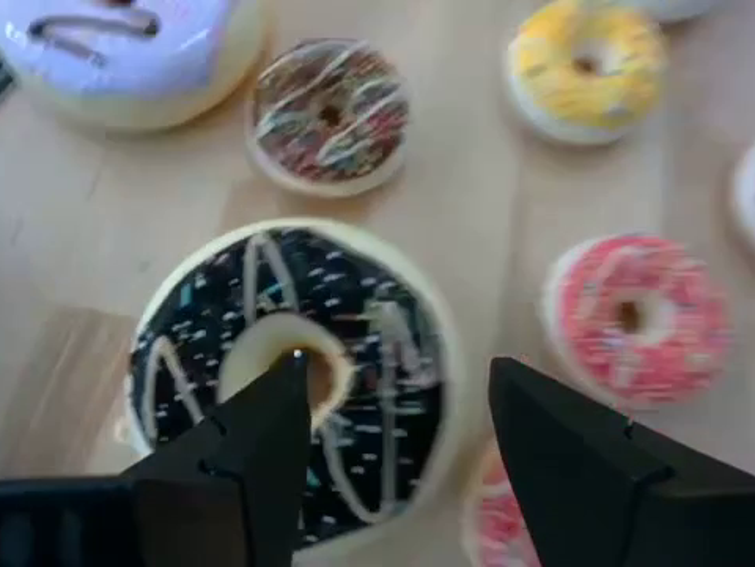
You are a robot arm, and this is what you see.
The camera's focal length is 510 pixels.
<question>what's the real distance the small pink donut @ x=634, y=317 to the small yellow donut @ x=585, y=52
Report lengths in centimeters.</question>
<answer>Roughly 8 cm in a straight line.</answer>
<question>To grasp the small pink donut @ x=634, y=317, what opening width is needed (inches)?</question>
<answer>About 2 in across.</answer>
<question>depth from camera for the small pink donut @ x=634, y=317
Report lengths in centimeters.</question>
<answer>Around 14 cm.</answer>
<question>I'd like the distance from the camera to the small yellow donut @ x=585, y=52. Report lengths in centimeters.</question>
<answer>It's about 16 cm away.</answer>
